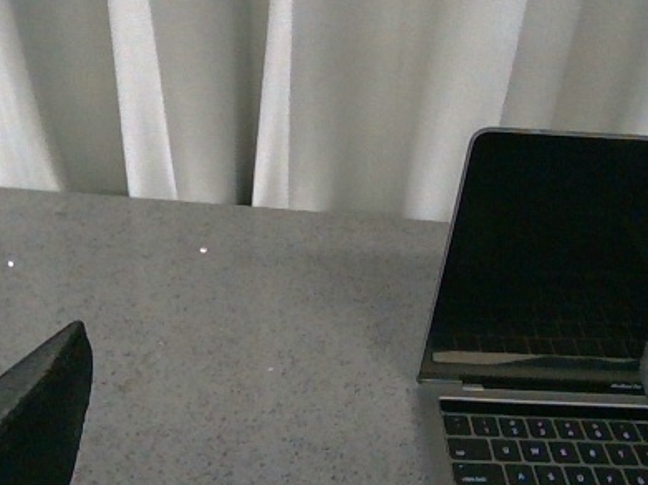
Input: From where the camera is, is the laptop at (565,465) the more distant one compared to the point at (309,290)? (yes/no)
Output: no
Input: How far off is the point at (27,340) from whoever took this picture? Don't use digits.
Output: fifty centimetres
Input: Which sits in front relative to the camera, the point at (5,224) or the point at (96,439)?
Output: the point at (96,439)
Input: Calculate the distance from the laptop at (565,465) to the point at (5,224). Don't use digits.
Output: fifty-three centimetres
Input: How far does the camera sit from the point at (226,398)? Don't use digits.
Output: forty-seven centimetres
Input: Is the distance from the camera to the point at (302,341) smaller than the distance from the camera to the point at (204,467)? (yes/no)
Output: no
